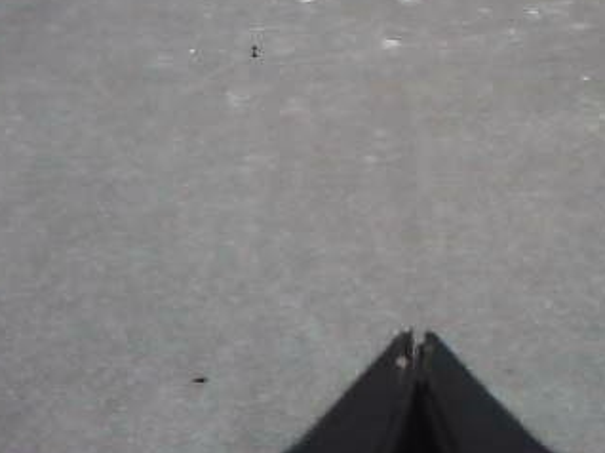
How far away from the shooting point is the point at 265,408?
27.3 centimetres

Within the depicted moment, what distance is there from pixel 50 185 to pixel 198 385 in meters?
0.137

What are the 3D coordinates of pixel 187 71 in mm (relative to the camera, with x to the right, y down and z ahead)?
(-59, -81, 459)

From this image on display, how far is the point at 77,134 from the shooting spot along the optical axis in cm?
41.0

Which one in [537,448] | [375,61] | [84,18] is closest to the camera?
[537,448]

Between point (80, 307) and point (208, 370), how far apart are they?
0.057 metres

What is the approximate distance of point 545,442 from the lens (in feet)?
0.839

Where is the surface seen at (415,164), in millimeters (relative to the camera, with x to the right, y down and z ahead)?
(50, -28, 381)

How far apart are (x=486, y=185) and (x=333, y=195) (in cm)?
6.6

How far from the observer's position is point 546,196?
1.173 feet

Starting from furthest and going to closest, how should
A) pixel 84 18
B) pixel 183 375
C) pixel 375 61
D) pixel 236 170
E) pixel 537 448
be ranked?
pixel 84 18 > pixel 375 61 > pixel 236 170 > pixel 183 375 > pixel 537 448

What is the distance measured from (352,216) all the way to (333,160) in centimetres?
4.3

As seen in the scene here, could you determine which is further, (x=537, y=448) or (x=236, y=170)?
(x=236, y=170)

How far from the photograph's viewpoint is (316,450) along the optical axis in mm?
95

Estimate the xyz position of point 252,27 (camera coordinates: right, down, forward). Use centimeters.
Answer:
(-2.9, -11.5, 50.4)

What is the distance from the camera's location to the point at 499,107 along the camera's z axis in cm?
42.2

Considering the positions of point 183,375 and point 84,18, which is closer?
point 183,375

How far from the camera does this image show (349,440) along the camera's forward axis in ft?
0.318

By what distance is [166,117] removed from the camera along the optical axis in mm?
422

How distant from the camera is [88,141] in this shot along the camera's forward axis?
0.403m

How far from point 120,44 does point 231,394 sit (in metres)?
0.270

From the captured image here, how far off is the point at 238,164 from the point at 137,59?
0.396 ft

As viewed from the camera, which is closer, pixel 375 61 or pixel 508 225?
pixel 508 225
